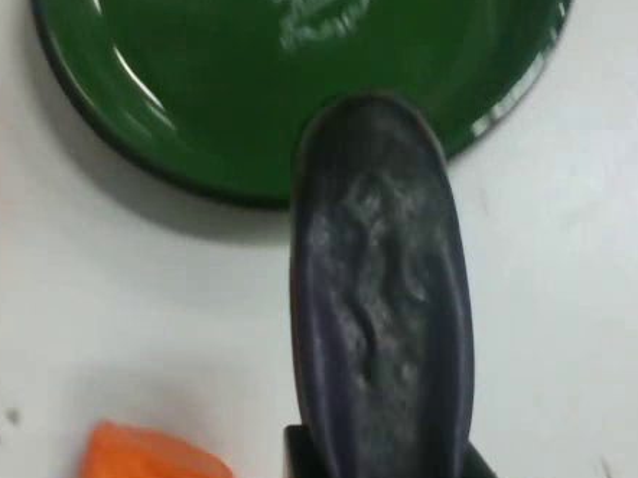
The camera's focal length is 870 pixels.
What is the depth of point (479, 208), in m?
0.361
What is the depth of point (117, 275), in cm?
36.8
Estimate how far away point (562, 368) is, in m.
0.351
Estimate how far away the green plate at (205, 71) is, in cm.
34.2
